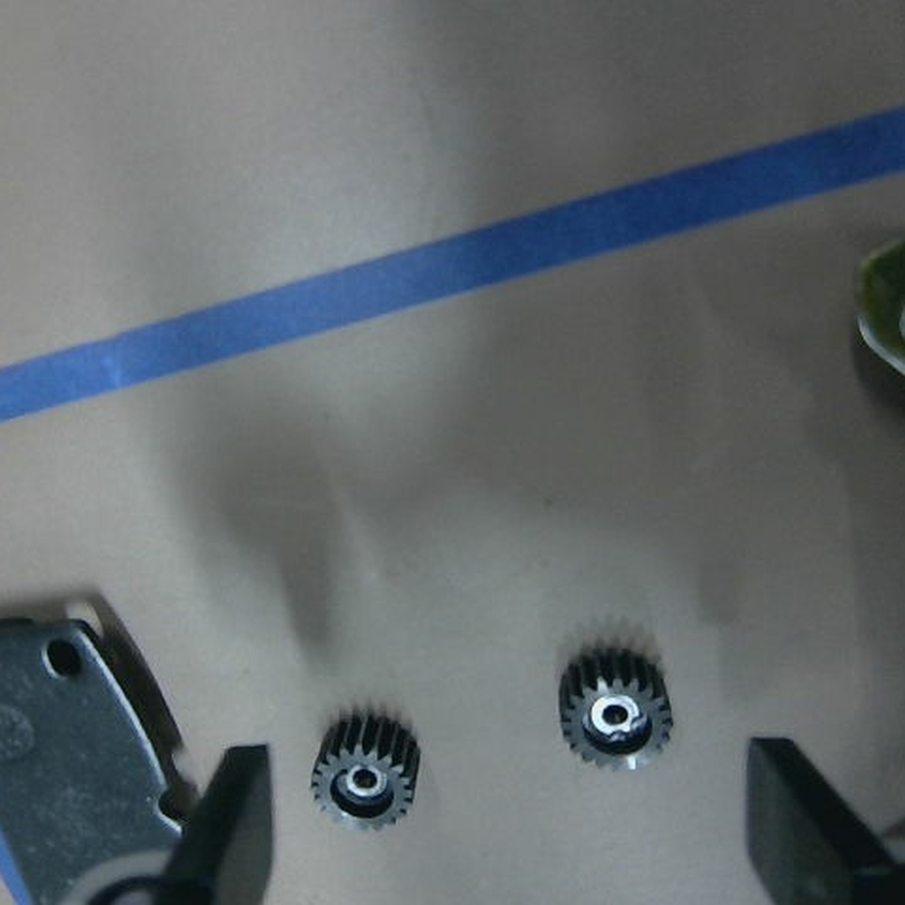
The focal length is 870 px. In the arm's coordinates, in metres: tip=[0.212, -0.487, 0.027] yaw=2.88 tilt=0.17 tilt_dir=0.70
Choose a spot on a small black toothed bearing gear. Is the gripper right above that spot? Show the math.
Small black toothed bearing gear: pixel (366, 768)
Going straight down, the gripper lands at: (507, 707)
Gap right in the picture ≈ -0.030 m
Gap up in the picture ≈ -0.013 m
Picture right, in the arm's axes = (cos(yaw), sin(yaw)) = (cos(2.88), sin(2.88)) = (-0.966, 0.259)
Picture up, in the arm's axes = (-sin(yaw), cos(yaw)) = (-0.259, -0.966)
Move = gap right * picture right + gap up * picture up = -0.030 * (-0.966, 0.259) + (-0.013) * (-0.259, -0.966) = (0.032, 0.005) m
Target = tip + move = (0.212, -0.487) + (0.032, 0.005) = (0.244, -0.482) m
Distance to move = sqrt(0.032^2 + 0.005^2) = 0.032 m
Lined up (within 0.02 m)? 0.032 >= 0.02, so no
